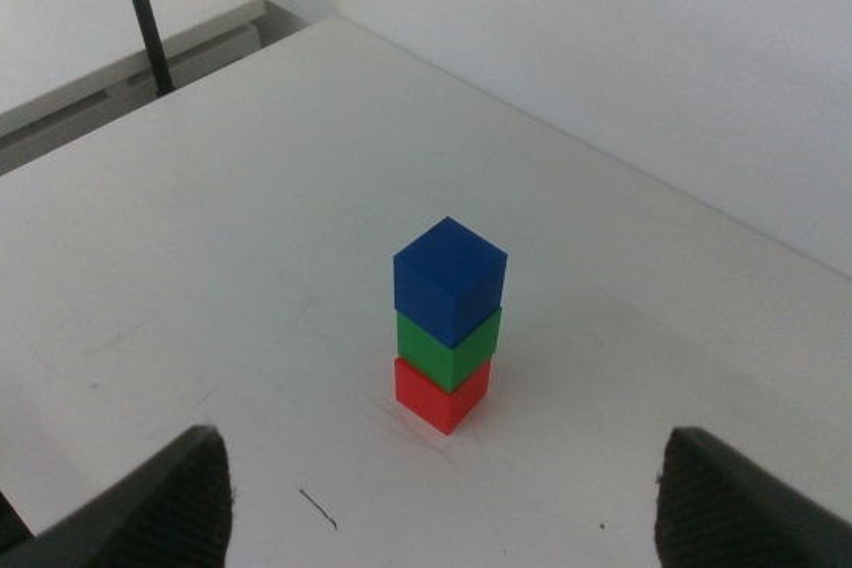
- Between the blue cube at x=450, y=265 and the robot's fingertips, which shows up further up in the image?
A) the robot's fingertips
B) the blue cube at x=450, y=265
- B
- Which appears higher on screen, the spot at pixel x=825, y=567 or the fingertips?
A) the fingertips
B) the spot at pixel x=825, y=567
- A
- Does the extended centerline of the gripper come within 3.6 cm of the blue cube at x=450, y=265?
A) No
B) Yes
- A
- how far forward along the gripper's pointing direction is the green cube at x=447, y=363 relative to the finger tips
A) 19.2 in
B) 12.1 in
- B
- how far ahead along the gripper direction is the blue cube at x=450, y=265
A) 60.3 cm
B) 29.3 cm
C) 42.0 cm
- B
